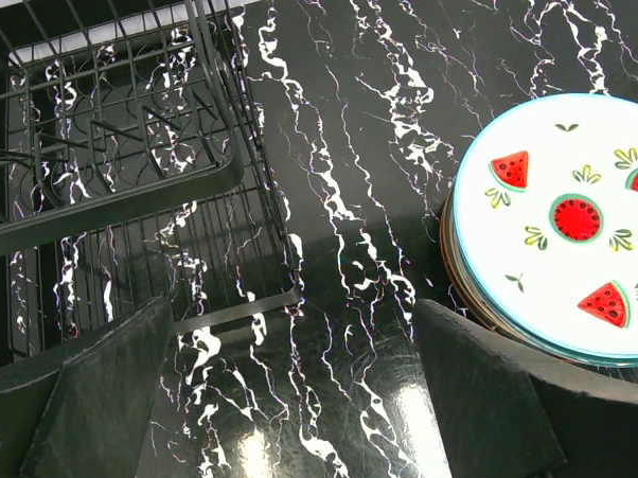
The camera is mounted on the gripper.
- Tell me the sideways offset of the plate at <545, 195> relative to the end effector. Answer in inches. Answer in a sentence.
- The off-center distance of the plate at <545, 195> from the gripper centerline is 8 inches to the right.
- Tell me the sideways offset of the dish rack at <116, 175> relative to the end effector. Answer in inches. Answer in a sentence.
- The off-center distance of the dish rack at <116, 175> from the gripper centerline is 8 inches to the left.
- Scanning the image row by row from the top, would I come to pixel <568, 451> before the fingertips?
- No.
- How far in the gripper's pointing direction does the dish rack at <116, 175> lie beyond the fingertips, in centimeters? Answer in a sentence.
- Projected onto the approach axis, the distance from the fingertips to the dish rack at <116, 175> comes to 29 centimeters.
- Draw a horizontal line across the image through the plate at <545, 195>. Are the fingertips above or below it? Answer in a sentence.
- In the image, the fingertips are below the plate at <545, 195>.
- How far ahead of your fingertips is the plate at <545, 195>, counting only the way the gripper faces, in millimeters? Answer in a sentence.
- The axial distance from the jaws to the plate at <545, 195> is 164 millimeters.
